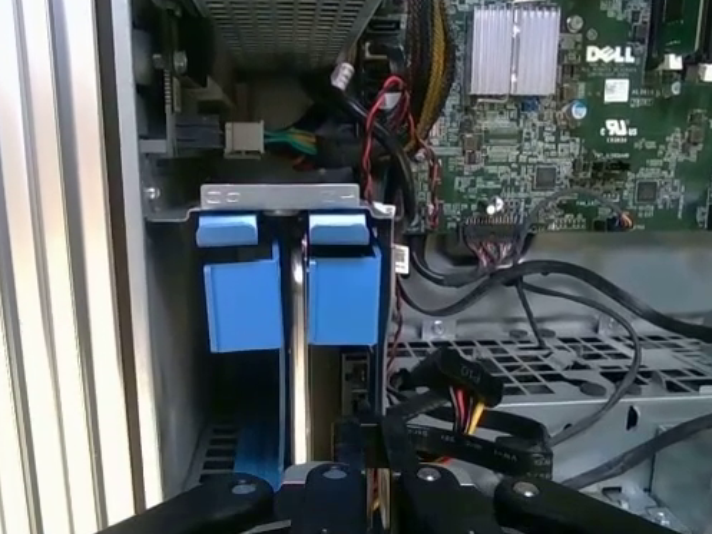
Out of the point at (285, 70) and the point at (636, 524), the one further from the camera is the point at (285, 70).
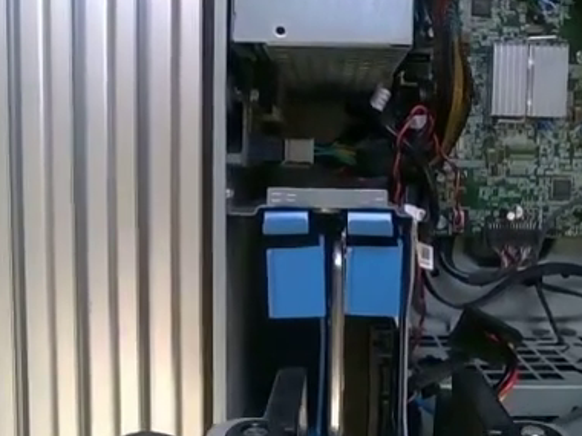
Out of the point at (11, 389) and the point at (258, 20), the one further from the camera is the point at (11, 389).
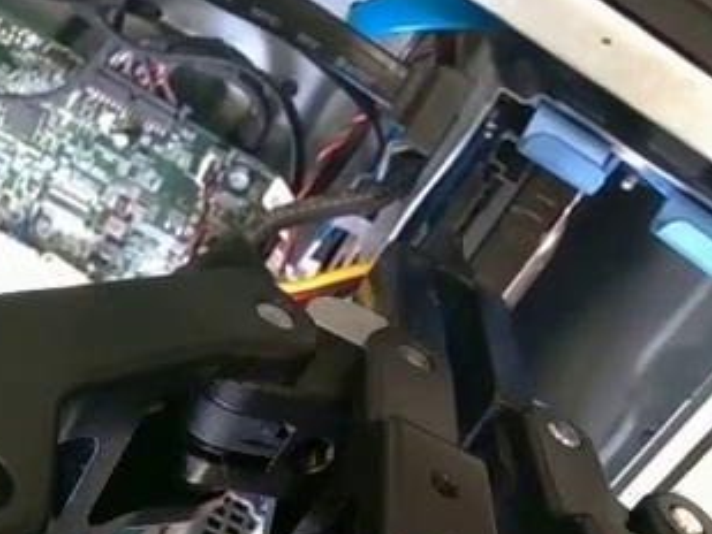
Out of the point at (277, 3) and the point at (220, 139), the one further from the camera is the point at (220, 139).
